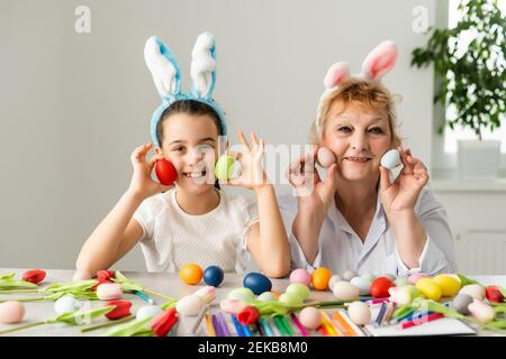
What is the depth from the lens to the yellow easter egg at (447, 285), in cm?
105.3
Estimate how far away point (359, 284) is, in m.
1.065
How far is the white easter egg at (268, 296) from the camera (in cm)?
97.7
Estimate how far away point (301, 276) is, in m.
1.133
